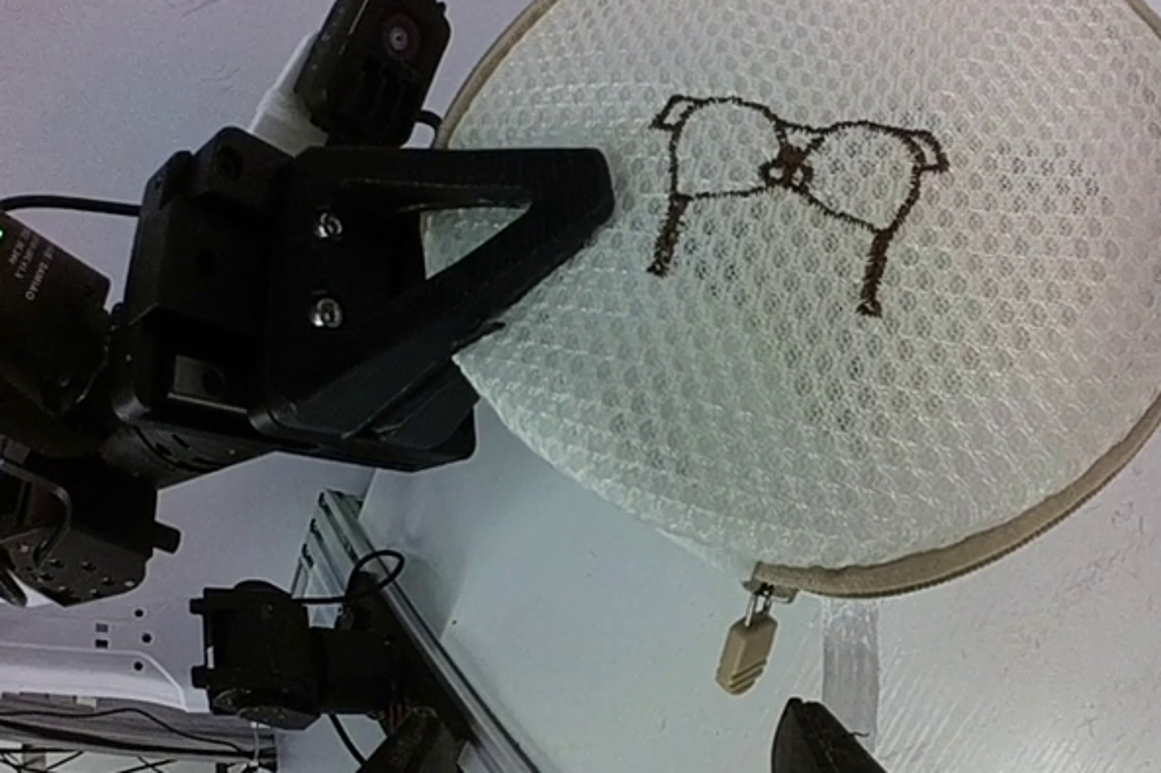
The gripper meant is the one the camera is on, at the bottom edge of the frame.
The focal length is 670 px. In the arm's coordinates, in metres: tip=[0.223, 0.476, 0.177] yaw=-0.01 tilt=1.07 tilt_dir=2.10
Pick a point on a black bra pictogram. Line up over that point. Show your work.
Black bra pictogram: at (858, 171)
Where the gripper would land: (956, 674)
Offset right in the picture ≈ 0.047 m (measured parallel to the ground, though from here the point appears left of the landing spot)
Offset up in the picture ≈ 0.088 m
Picture right, in the arm's axes = (cos(yaw), sin(yaw)) = (cos(-0.01), sin(-0.01)) = (1.000, -0.010)
Picture up, in the arm's axes = (-sin(yaw), cos(yaw)) = (0.010, 1.000)
Move = offset right · picture right + offset up · picture up = 0.047 · (1.000, -0.010) + 0.088 · (0.010, 1.000) = (0.048, 0.088) m
Goal = tip + move = (0.223, 0.476) + (0.048, 0.088) = (0.271, 0.564) m
Length of the move = √(0.048² + 0.088²) = 0.100 m
Lined up before the move (within 0.02 m)? 0.100 ≥ 0.02, so no
